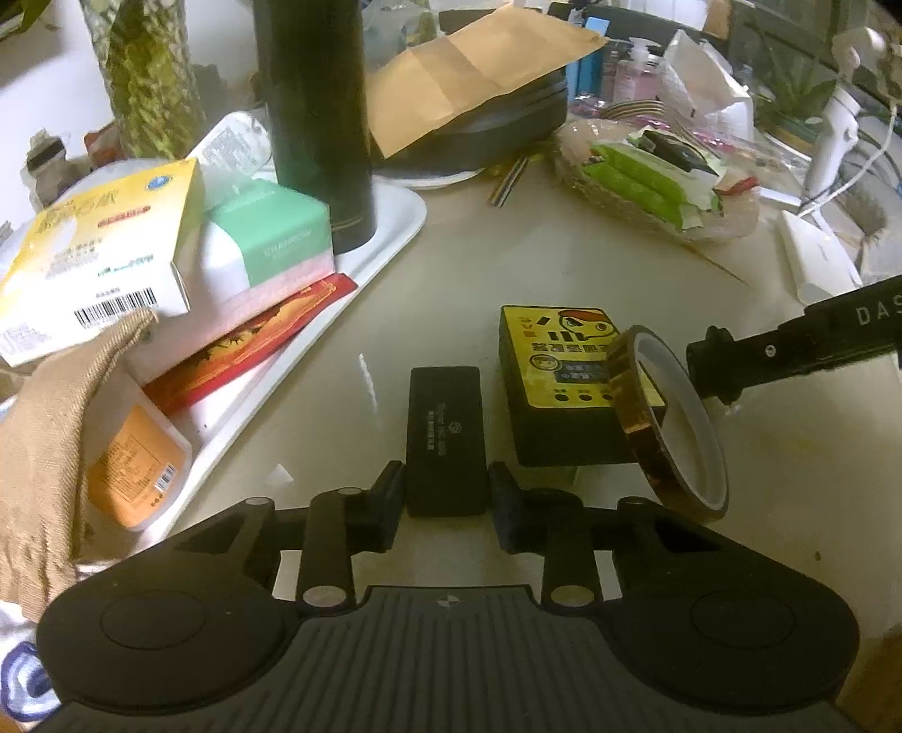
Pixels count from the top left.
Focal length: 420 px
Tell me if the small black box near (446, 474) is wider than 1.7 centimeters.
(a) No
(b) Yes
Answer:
b
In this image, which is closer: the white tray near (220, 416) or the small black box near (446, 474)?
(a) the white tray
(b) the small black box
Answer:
b
